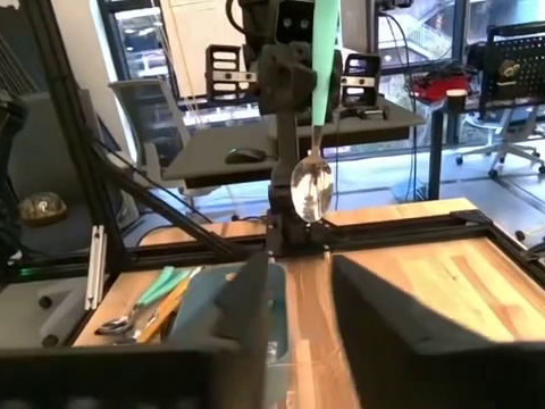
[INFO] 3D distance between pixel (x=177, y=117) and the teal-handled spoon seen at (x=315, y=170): 1.9 m
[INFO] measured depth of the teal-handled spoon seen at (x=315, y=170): 0.3 m
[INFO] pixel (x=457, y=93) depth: 2.2 m
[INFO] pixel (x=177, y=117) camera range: 2.1 m
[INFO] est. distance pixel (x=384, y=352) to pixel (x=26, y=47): 3.4 m
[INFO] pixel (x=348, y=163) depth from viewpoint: 3.7 m
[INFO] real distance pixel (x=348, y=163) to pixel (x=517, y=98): 1.8 m
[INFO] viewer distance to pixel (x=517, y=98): 2.1 m
